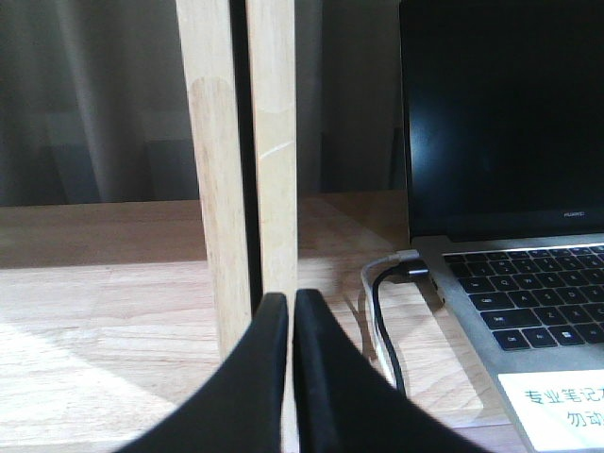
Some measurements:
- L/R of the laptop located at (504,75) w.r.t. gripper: right
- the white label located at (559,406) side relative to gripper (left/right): right
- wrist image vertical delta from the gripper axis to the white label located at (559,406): 132 mm down
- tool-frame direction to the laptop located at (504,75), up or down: up
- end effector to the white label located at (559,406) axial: 104 mm
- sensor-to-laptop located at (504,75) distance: 414 mm
